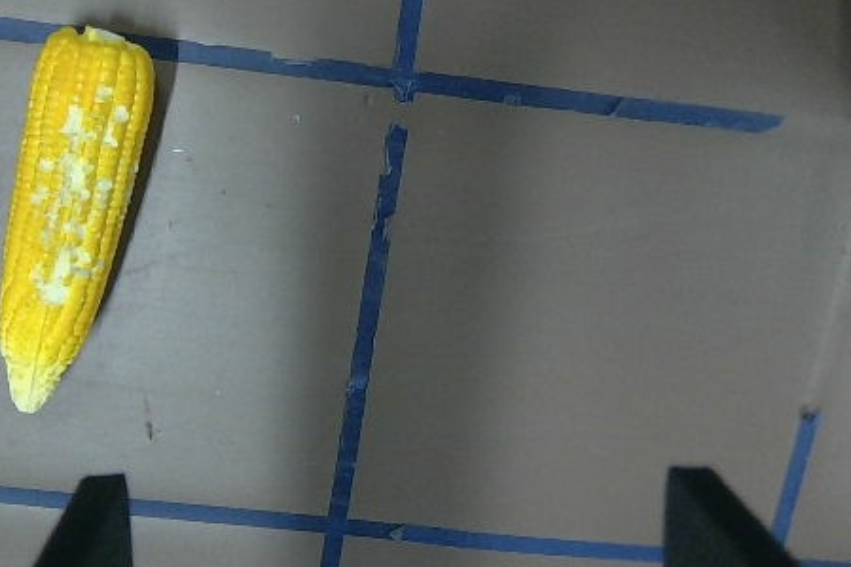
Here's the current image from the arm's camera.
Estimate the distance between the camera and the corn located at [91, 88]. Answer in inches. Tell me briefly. I'd say 14.1 inches.
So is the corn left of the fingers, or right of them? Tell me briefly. Should be left.
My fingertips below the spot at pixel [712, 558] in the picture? No.
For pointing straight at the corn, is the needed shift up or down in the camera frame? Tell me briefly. Go up.
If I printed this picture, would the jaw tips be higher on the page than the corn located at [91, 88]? No.
